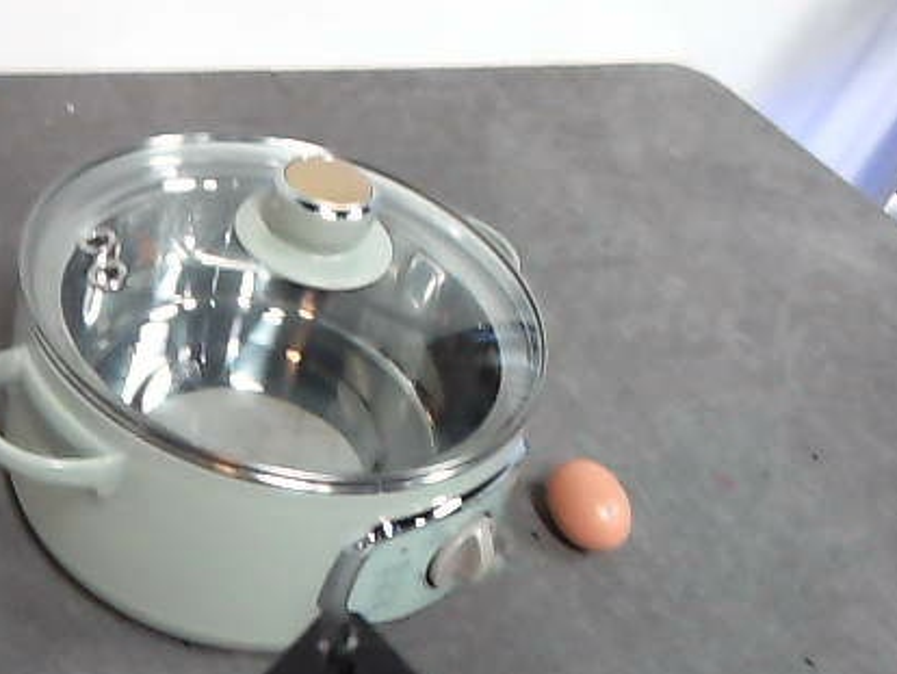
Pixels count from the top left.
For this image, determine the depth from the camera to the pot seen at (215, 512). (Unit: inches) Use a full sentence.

The pot seen at (215, 512) appears at a camera distance of 14.6in.

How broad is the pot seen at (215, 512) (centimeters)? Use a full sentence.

The span of the pot seen at (215, 512) from edge to edge is 21.7cm.

